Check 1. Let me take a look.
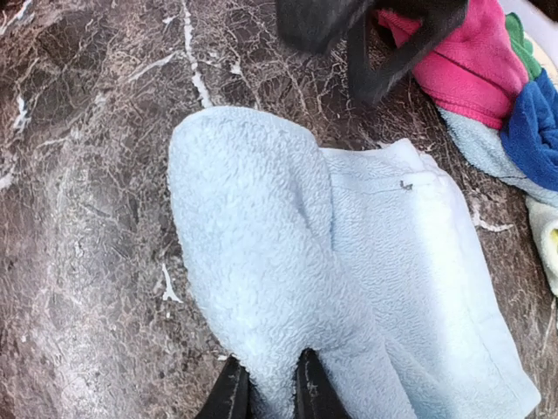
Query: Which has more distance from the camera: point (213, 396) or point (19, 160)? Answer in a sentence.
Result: Of the two, point (19, 160) and point (213, 396), the farther is point (19, 160).
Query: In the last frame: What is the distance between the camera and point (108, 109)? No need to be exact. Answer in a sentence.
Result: The distance between the camera and point (108, 109) comes out to 14cm.
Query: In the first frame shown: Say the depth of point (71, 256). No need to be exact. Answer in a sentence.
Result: The z-distance from the camera to point (71, 256) is 11cm.
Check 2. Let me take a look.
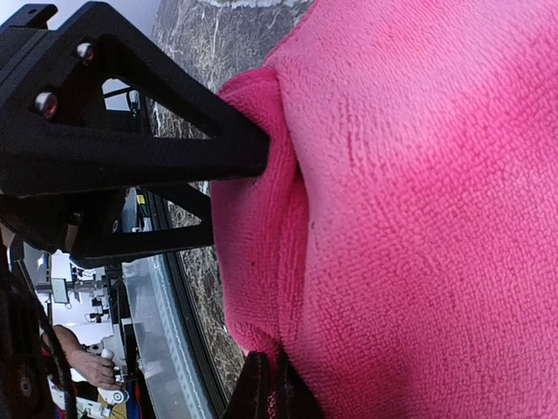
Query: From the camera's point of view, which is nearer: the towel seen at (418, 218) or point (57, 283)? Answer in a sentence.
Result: Between point (57, 283) and the towel seen at (418, 218), the nearer to the camera turns out to be the towel seen at (418, 218).
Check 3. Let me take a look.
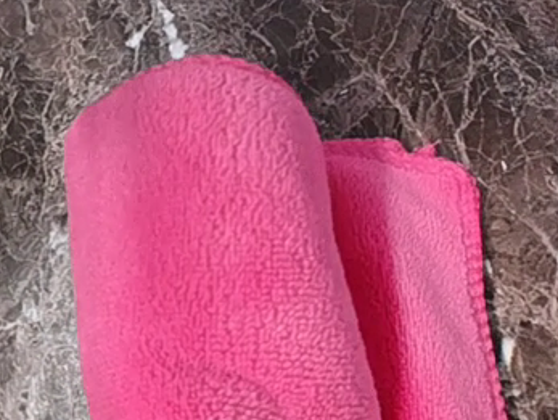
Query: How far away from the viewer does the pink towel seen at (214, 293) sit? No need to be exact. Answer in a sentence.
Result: The pink towel seen at (214, 293) has a depth from the camera of 9cm.
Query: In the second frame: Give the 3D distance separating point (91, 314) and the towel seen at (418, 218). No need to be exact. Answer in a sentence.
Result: The straight-line distance between point (91, 314) and the towel seen at (418, 218) is 363cm.
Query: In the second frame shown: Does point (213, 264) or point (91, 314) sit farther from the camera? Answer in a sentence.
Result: From the camera's viewpoint, the farther of point (213, 264) and point (91, 314) is point (91, 314).
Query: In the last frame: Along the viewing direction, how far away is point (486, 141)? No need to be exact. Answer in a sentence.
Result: Seen from the camera, point (486, 141) lies at a depth of 16cm.
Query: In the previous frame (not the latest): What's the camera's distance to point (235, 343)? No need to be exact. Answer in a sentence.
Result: Point (235, 343) sits 17cm from the camera.
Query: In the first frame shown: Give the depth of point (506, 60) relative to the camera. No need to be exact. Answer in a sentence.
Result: The camera is separated from point (506, 60) by 15cm.
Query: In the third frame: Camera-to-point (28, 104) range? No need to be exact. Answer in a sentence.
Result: Point (28, 104) sits 19cm from the camera.
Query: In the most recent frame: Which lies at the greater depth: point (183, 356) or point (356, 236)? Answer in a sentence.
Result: Of point (183, 356) and point (356, 236), the camera is farther from point (356, 236).
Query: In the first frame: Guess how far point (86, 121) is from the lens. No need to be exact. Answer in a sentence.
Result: The distance between the lens and point (86, 121) is 14cm.
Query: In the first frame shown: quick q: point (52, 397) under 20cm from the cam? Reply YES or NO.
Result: YES.
